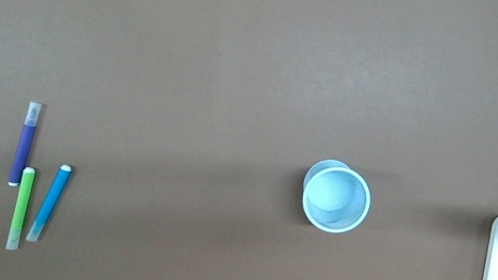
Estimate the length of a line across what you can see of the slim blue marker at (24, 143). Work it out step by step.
True size ≈ 13.0 cm
Opposite edges: (13, 185), (36, 102)
Size in pixels = √((36 − 13)² + (185 − 102)²) = 86 px
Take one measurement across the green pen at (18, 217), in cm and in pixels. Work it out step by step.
True size ≈ 13.4 cm
Opposite edges: (11, 249), (30, 167)
Size in pixels = √((30 − 11)² + (249 − 167)²) = 84 px
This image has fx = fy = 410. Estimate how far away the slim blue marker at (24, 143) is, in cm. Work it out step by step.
Depth = focal length × true size ÷ size in pixels = 410 × 13.0 ÷ 86 = 62.0 cm
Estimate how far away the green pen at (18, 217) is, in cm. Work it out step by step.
Depth = focal length × true size ÷ size in pixels = 410 × 13.4 ÷ 84 = 65.4 cm
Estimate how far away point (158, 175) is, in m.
0.631
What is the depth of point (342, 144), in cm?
63.4
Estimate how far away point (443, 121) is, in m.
0.634
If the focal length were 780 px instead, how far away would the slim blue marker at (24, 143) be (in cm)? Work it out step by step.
Depth = focal length × true size ÷ size in pixels = 780 × 13.0 ÷ 86 = 117.9 cm
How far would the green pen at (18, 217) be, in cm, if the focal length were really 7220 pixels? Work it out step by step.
Depth = focal length × true size ÷ size in pixels = 7220 × 13.4 ÷ 84 = 1151.8 cm
